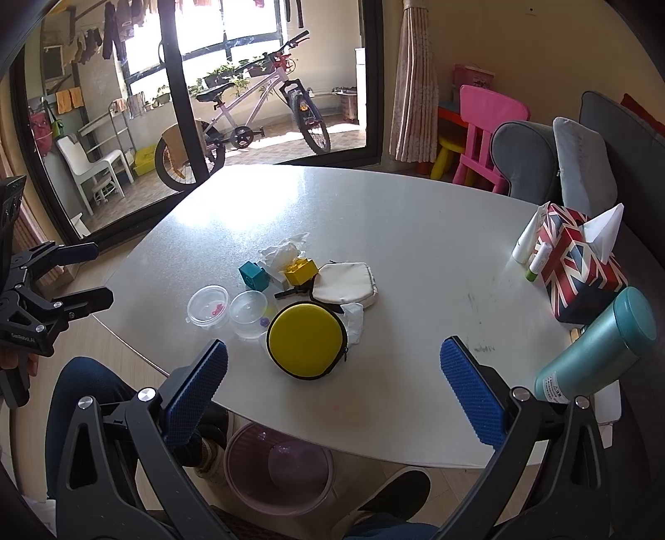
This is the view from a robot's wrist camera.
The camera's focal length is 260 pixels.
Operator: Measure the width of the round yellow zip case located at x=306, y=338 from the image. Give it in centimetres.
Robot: ~7.6 centimetres
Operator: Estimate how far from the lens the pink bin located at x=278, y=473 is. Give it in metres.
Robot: ~0.473 metres
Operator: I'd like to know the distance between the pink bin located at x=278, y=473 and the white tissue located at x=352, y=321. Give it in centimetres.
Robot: ~52.1 centimetres
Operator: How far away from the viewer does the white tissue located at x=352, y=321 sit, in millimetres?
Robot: ~261 millimetres
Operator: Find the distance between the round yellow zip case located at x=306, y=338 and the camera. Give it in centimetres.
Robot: ~24.0 centimetres
